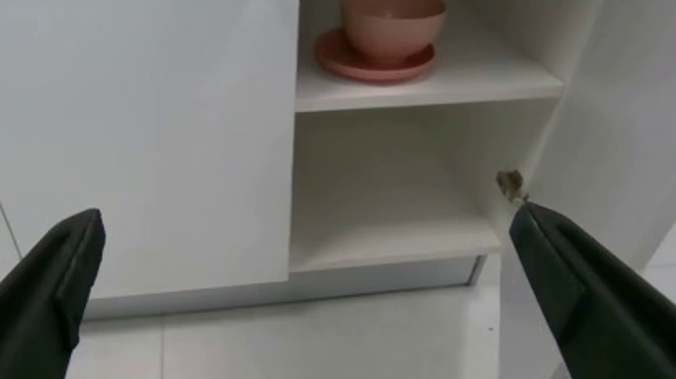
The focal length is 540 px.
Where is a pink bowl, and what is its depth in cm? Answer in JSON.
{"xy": [391, 33], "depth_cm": 69.3}
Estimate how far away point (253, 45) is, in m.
0.59
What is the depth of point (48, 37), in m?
0.57
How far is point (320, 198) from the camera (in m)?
0.96
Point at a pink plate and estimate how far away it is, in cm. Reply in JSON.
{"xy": [338, 58], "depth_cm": 73.2}
